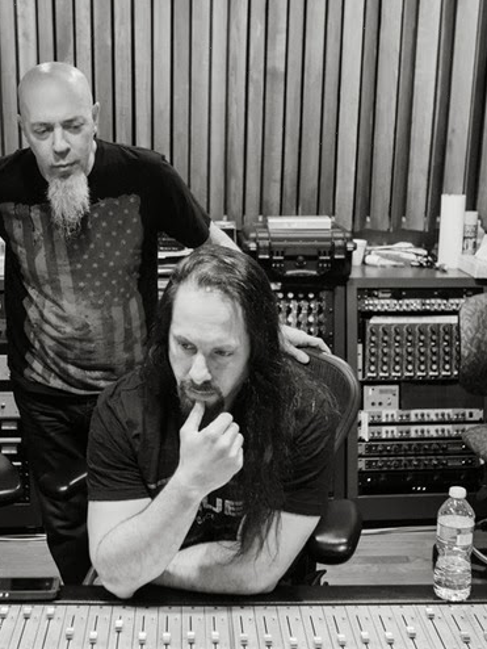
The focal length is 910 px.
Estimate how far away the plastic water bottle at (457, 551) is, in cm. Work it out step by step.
Opposite edges: (458, 485), (451, 603)
Physical span ~ 23.3 cm
Apparent span = sqrt((458 - 451)**2 + (603 - 485)**2) = 118 px
Distance from the camera = focal length * physical span / apparent span = 910 * 23.3 / 118 = 179.7 cm
